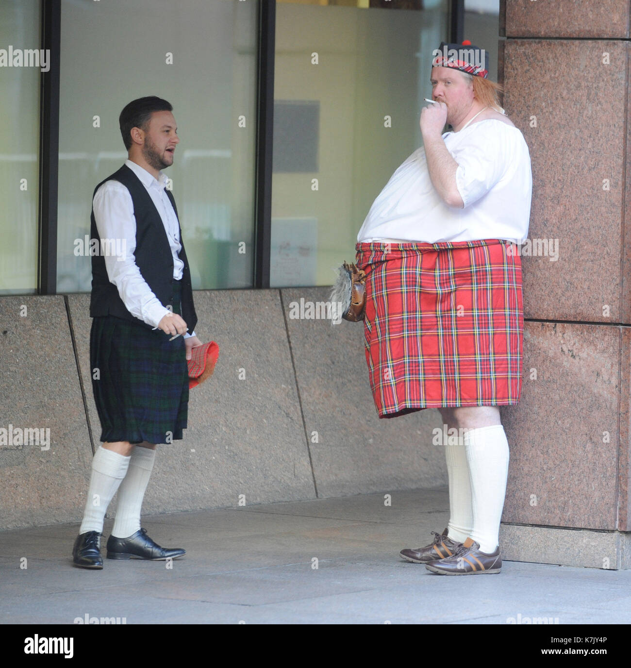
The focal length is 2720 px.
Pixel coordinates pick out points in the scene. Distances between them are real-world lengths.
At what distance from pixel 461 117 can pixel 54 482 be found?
3.73 meters

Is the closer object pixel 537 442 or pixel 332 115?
pixel 537 442

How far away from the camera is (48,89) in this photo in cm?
1491

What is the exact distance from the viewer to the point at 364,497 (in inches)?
657

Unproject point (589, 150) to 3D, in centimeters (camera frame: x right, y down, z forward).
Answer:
(119, -80, 1180)

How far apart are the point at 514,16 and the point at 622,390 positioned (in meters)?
1.76

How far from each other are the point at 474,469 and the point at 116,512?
2211 mm

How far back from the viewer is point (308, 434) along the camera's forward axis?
1666 centimetres

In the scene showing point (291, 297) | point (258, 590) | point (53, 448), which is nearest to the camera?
point (258, 590)

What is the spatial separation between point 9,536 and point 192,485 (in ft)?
6.89

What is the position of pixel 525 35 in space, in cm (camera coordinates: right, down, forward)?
(93, -132, 1203)

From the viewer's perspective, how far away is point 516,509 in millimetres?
12086

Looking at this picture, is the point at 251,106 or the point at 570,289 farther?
the point at 251,106

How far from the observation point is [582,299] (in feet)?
39.0

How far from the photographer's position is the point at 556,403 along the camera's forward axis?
11.9m

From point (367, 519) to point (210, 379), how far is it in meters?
1.48

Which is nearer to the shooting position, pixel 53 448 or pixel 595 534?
pixel 595 534

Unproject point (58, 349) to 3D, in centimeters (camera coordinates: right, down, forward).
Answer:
(-137, 8, 1458)

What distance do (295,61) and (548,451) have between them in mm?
6066

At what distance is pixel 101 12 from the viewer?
15.5 meters

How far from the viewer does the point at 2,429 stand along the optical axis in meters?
13.9

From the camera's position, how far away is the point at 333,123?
59.1ft

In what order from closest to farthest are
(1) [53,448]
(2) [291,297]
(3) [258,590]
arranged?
(3) [258,590] < (1) [53,448] < (2) [291,297]
